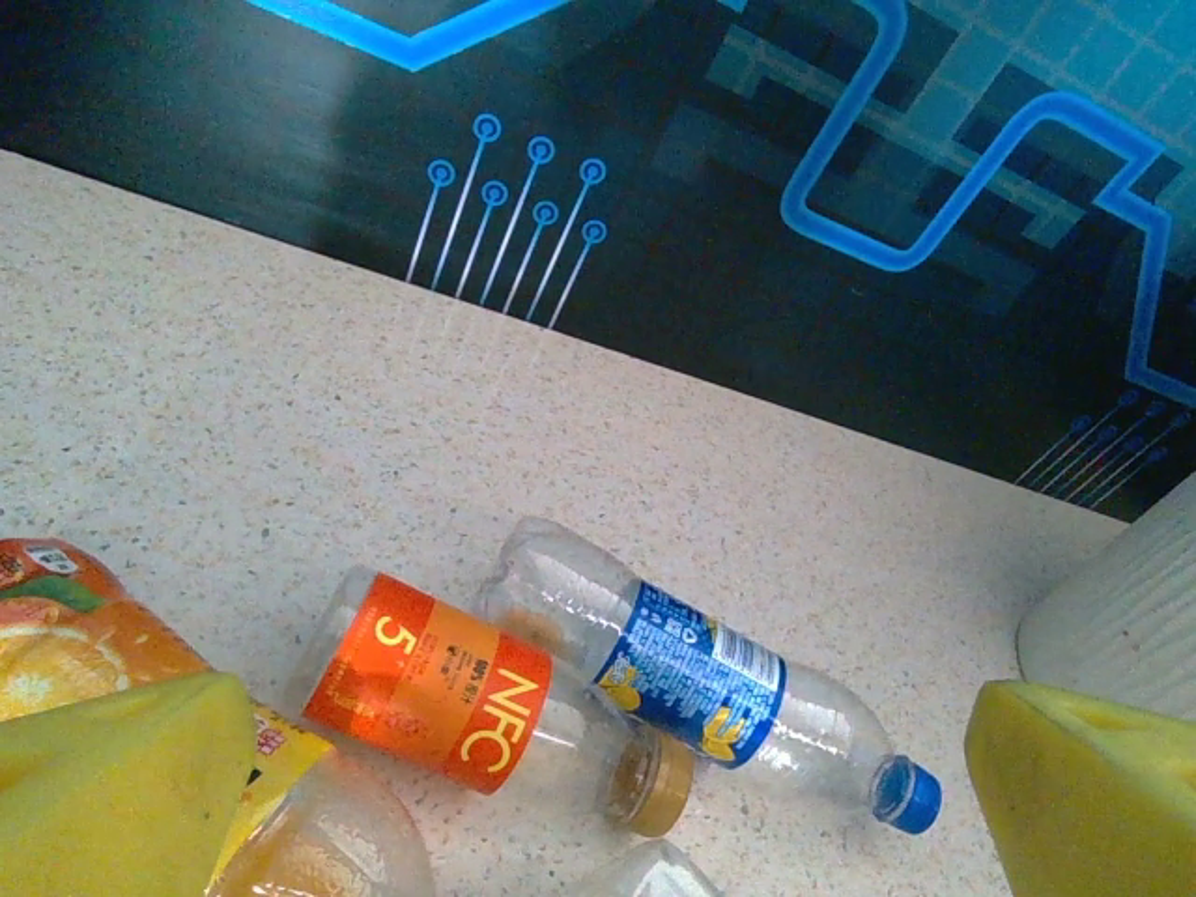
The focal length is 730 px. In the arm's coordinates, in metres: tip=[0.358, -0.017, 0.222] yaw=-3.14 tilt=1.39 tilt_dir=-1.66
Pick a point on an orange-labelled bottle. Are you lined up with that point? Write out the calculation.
Orange-labelled bottle: at (438, 696)
Where the gripper would land if lowered straight down: below the image
Offset right in the image ≈ 0.005 m
Offset up in the image ≈ 0.091 m
Image right, in the arm's axes = (cos(yaw), sin(yaw)) = (cos(-3.14), sin(-3.14)) = (-1.000, -0.002)
Image up, in the arm's axes = (-sin(yaw), cos(yaw)) = (0.002, -1.000)
Move = offset right × image right + offset up × image up = 0.005 × (-1.000, -0.002) + 0.091 × (0.002, -1.000) = (-0.005, -0.091) m
Goal = tip + move = (0.358, -0.017) + (-0.005, -0.091) = (0.353, -0.108) m
Length of the move = √((-0.005)² + (-0.091)²) = 0.091 m
Lined up (within 0.02 m)? 0.091 ≥ 0.02, so no
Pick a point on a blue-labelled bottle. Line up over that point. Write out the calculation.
Blue-labelled bottle: at (699, 675)
Where the gripper would land if lowered straight down: below the image
Offset right in the image ≈ 0.114 m
Offset up in the image ≈ 0.131 m
Image right, in the arm's axes = (cos(yaw), sin(yaw)) = (cos(-3.14), sin(-3.14)) = (-1.000, -0.002)
Image up, in the arm's axes = (-sin(yaw), cos(yaw)) = (0.002, -1.000)
Move = offset right × image right + offset up × image up = 0.114 × (-1.000, -0.002) + 0.131 × (0.002, -1.000) = (-0.114, -0.131) m
Goal = tip + move = (0.358, -0.017) + (-0.114, -0.131) = (0.244, -0.148) m
Length of the move = √((-0.114)² + (-0.131)²) = 0.174 m
Already lined up (within 0.02 m)? 0.174 ≥ 0.02, so no
